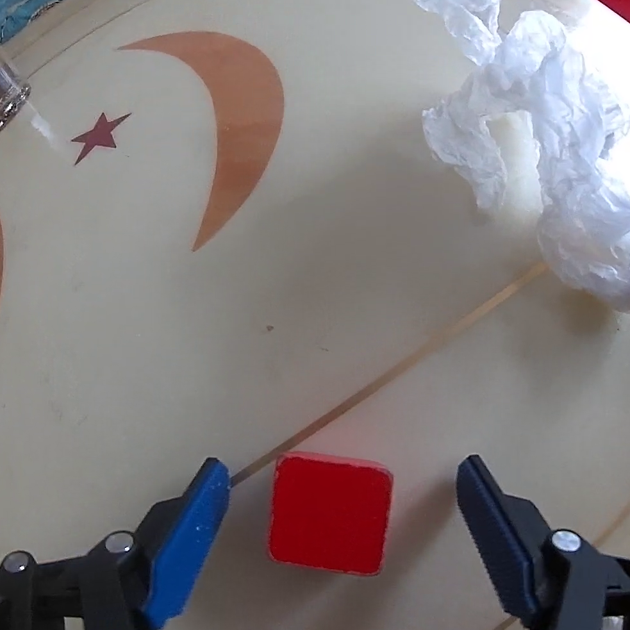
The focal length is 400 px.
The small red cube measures 3 centimeters across.
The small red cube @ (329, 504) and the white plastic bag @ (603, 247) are 12 centimeters apart.
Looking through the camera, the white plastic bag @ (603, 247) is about 11 centimeters away.
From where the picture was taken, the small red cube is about 9 centimeters away.
